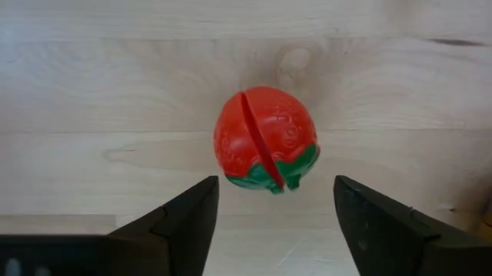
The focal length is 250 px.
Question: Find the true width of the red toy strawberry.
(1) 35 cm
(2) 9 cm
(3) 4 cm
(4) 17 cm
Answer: (3) 4 cm

